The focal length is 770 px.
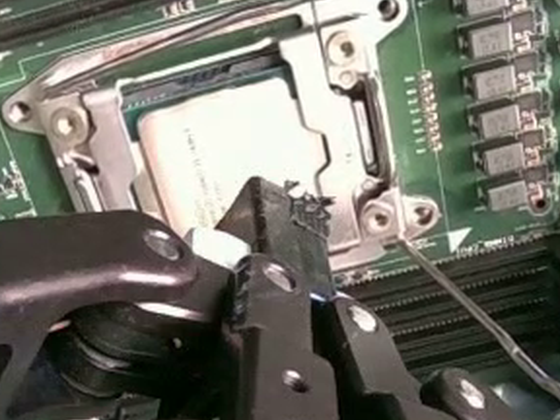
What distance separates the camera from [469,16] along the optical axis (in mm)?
189

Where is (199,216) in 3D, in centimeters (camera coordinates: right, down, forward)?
(-2.1, 0.2, 20.0)

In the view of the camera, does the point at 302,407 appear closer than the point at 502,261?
Yes

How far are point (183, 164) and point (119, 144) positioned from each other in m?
0.017

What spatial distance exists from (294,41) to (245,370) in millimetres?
109

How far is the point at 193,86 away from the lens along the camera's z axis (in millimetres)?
191

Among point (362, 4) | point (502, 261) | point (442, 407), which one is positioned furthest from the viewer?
point (502, 261)

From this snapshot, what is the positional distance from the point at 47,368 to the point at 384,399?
0.048 meters

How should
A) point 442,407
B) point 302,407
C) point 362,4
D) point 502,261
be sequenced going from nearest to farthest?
1. point 302,407
2. point 442,407
3. point 362,4
4. point 502,261

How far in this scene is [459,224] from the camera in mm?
216

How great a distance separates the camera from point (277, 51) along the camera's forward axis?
189 mm

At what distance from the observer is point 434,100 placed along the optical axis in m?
0.202

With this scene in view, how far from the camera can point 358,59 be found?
19.2 cm

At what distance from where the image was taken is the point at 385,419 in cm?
10.1

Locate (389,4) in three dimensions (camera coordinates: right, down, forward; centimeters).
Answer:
(2.6, -4.9, 19.2)

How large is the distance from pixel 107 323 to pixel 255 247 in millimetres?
40

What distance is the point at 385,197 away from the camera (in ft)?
0.674

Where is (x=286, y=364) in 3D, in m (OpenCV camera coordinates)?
(0.001, 0.020, 0.098)

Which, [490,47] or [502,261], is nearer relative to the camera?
[490,47]

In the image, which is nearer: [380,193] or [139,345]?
[139,345]

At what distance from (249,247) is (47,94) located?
7.9 cm

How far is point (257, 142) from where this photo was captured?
0.194 meters

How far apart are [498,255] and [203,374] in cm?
13.2
